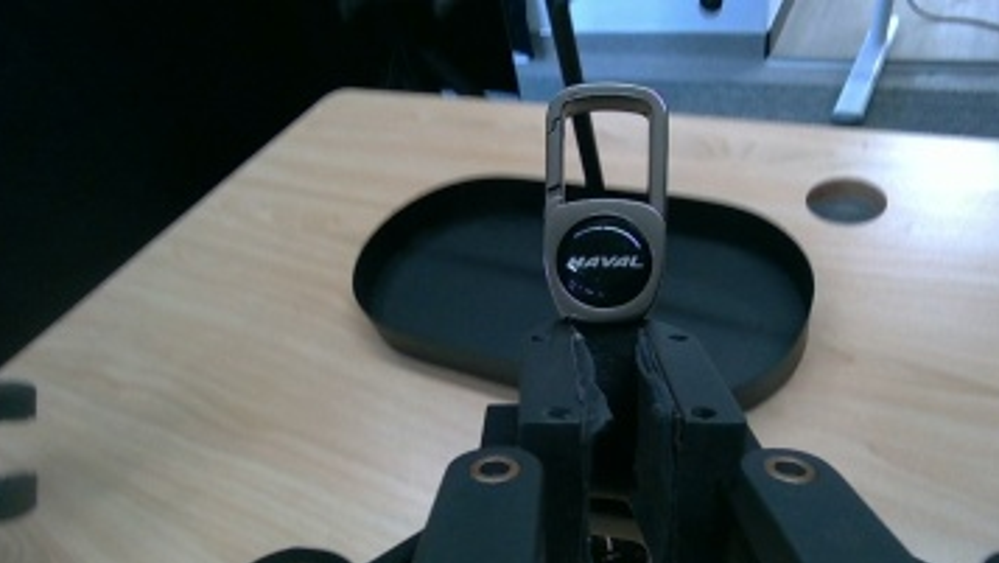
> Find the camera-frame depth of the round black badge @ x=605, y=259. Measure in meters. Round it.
Its depth is about 0.11 m.
